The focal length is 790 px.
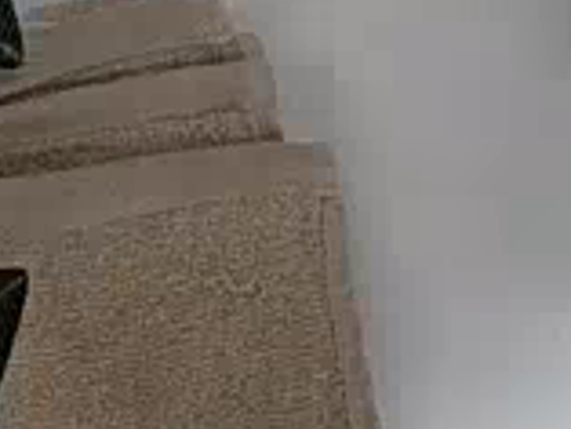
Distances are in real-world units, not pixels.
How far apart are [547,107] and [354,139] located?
73mm

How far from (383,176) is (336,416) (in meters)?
0.090

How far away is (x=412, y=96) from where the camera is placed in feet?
0.934

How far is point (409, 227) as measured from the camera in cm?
29.1

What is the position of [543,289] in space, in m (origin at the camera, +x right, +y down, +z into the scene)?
(0.099, 0.028, 0.301)

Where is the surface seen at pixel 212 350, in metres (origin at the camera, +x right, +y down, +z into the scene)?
(-0.026, 0.048, 0.287)

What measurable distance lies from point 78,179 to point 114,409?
0.267 ft

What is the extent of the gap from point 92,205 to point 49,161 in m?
0.022

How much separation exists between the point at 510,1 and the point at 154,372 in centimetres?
18.4

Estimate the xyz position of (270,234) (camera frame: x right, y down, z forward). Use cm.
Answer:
(-0.5, 0.7, 28.5)

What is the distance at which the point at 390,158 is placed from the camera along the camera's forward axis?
0.943 ft

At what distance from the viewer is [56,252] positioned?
0.895 ft

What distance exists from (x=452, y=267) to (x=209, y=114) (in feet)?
0.349

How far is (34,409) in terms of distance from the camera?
0.278m

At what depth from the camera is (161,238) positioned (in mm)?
277

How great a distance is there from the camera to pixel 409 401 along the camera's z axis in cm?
30.4

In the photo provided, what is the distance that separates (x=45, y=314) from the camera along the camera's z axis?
0.274 m

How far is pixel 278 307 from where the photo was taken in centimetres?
28.9
